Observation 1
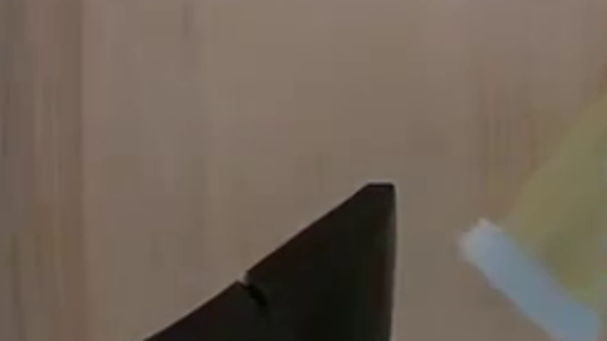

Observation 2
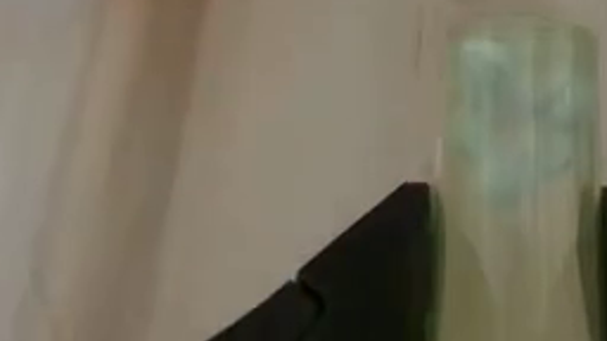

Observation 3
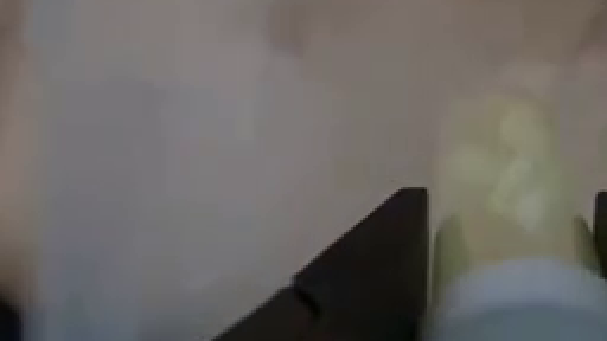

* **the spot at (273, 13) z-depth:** 22 cm
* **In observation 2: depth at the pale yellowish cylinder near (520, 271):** 9 cm
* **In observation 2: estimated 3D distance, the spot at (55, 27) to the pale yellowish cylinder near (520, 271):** 31 cm
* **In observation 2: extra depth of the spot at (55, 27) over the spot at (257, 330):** 30 cm
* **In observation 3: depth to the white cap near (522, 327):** 8 cm
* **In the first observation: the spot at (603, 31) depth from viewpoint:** 13 cm
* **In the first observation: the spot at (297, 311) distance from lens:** 7 cm
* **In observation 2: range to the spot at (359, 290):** 8 cm
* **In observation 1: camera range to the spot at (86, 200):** 14 cm
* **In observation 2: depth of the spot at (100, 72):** 36 cm
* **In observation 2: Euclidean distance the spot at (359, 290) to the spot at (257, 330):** 1 cm
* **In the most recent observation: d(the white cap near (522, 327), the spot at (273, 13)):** 15 cm
